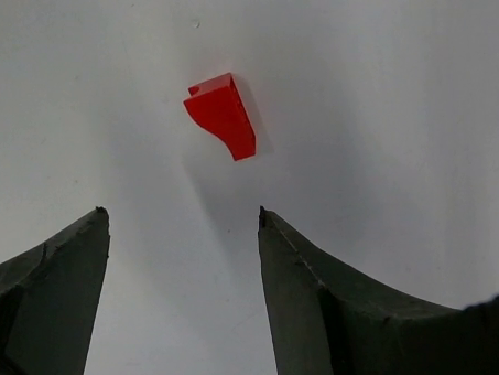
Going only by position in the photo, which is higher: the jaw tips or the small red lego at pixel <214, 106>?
The small red lego at pixel <214, 106>.
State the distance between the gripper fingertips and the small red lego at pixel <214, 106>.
47 mm.
